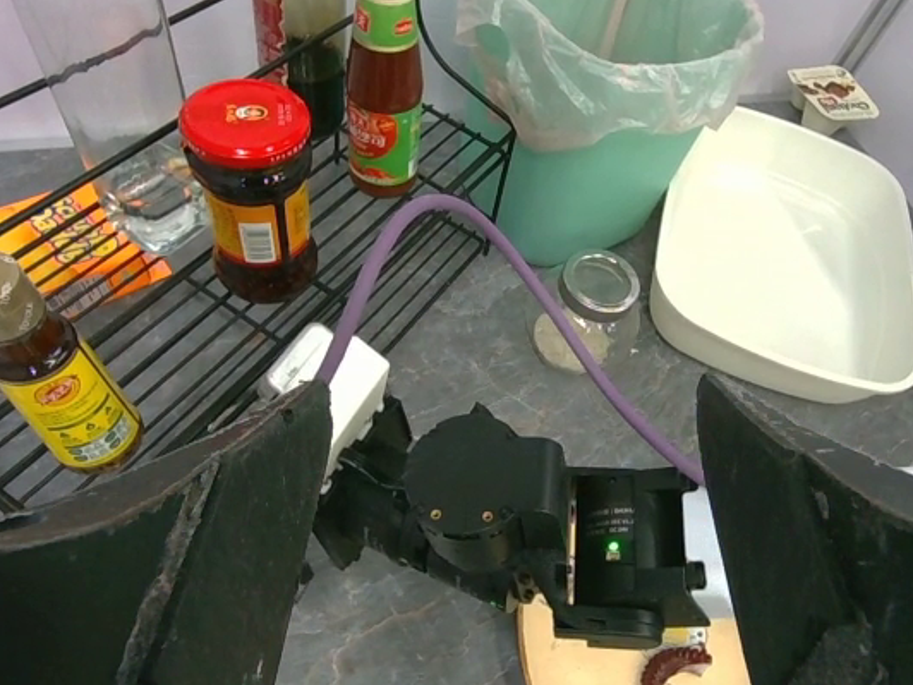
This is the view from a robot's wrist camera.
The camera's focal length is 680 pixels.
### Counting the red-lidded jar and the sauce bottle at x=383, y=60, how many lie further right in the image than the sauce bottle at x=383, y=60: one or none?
None.

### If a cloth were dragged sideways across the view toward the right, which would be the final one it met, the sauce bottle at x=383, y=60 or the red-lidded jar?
The sauce bottle.

